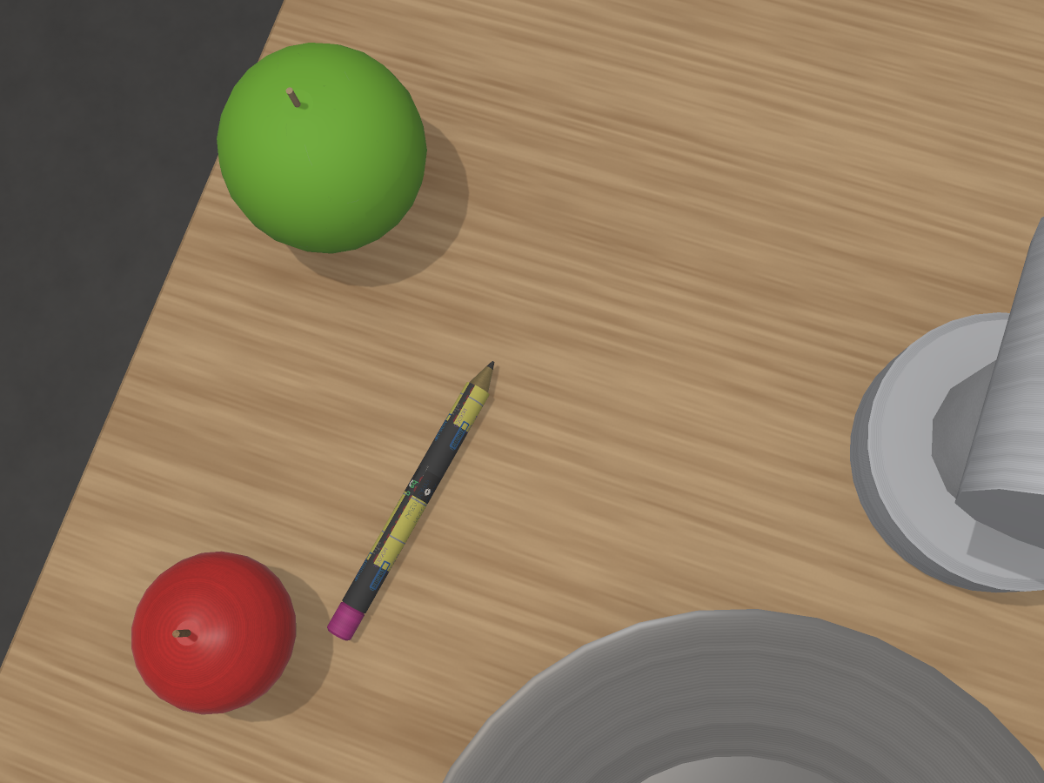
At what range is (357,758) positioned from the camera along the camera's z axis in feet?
1.303

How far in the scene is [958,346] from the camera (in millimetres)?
380

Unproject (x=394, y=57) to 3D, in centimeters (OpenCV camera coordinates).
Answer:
(-5.8, -15.1, 46.0)

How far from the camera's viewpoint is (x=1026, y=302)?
0.946 ft

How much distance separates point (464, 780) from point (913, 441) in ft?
0.684

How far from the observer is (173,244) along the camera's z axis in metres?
1.436

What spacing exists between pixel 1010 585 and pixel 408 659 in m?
0.227

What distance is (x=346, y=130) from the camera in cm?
37.4

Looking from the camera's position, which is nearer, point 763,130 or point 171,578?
point 171,578

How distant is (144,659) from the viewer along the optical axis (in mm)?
361

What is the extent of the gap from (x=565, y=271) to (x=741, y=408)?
0.307 feet

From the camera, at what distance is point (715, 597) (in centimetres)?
40.1

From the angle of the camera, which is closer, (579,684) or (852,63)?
(579,684)

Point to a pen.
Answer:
(411, 506)

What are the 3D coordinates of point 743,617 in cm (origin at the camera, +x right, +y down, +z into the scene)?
(8.3, 8.5, 38.2)

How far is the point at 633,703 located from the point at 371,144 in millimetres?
232

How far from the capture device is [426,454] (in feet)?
1.351

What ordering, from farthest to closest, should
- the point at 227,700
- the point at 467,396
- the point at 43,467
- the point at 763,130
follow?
the point at 43,467 > the point at 763,130 > the point at 467,396 > the point at 227,700
